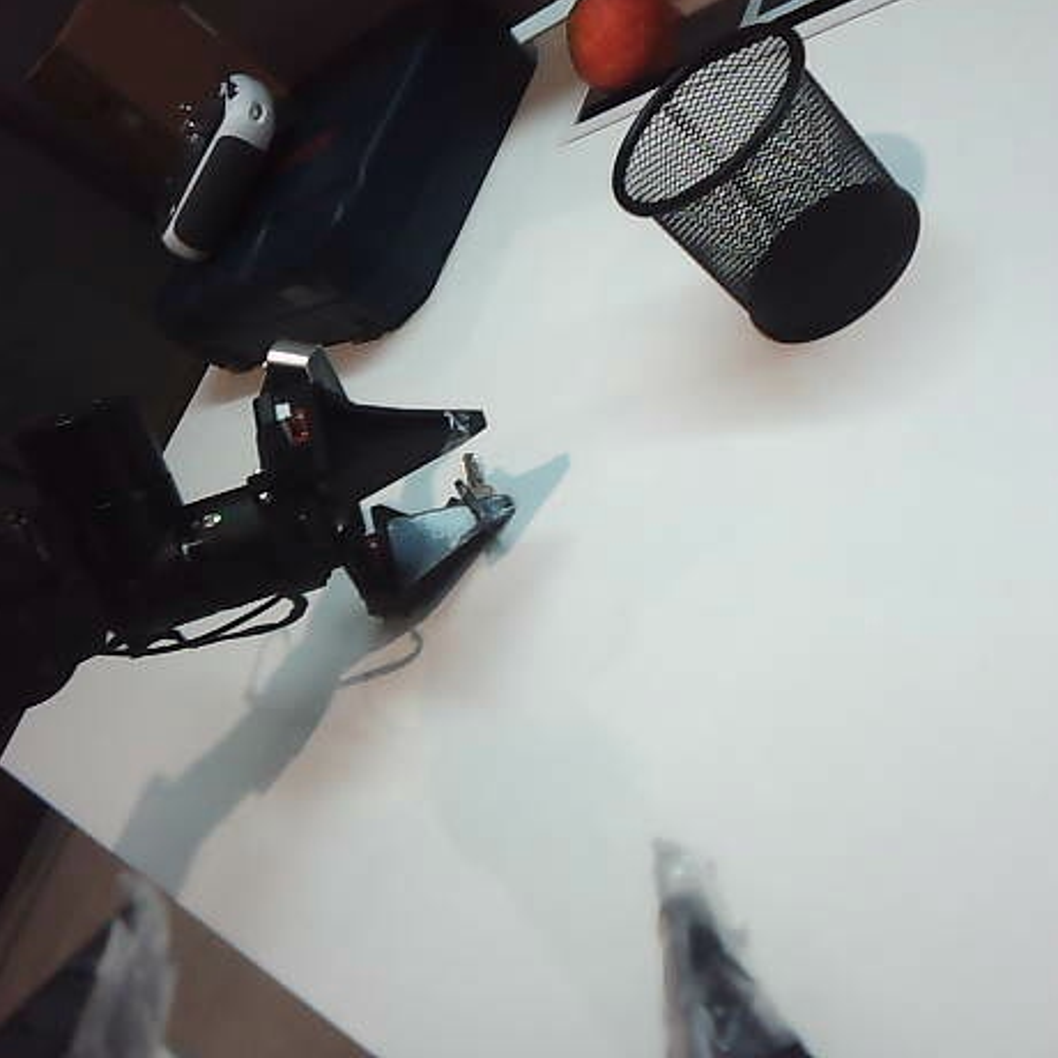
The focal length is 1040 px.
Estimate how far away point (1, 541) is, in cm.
267.0
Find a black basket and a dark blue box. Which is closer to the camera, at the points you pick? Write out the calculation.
Black basket: at (767, 173), depth ≈ 39.7 cm
Dark blue box: at (348, 185), depth ≈ 73.9 cm
Comparison: 39.7 < 73.9
Answer: black basket
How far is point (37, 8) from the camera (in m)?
2.98
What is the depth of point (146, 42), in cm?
273.9
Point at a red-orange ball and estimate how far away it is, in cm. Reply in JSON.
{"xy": [617, 31], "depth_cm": 67.4}
